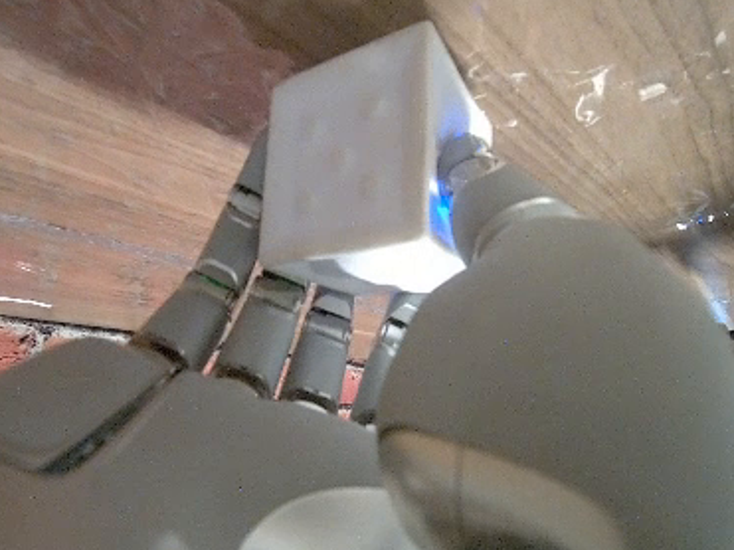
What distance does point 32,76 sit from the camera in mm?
141

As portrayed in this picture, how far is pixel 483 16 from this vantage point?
0.129m

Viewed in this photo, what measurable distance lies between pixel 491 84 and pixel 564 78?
0.024 m

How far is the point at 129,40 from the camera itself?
0.427 ft

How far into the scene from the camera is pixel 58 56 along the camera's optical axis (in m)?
0.134

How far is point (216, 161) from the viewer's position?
19.1 cm

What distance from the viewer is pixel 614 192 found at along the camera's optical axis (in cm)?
23.1

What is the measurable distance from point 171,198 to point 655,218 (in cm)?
26.7

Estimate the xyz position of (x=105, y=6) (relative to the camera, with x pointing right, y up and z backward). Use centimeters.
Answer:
(-7.1, 6.7, -12.0)

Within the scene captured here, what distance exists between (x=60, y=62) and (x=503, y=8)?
13.4 centimetres

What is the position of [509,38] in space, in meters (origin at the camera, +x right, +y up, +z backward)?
(0.042, 0.065, -0.137)

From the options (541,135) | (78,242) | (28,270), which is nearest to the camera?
(541,135)

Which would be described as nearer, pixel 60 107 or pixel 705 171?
pixel 60 107

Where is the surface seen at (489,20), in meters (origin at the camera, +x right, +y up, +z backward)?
(0.034, 0.066, -0.131)

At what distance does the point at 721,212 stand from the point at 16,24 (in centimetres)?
32.7

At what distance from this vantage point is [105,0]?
0.118m

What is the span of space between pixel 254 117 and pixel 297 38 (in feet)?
0.131

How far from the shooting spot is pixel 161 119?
164 millimetres

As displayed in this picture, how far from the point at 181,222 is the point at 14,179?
0.076 m

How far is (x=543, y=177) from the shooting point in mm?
214

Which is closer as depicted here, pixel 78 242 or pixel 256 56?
pixel 256 56

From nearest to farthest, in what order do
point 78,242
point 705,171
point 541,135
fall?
point 541,135 < point 705,171 < point 78,242

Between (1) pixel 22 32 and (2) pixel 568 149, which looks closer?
(1) pixel 22 32
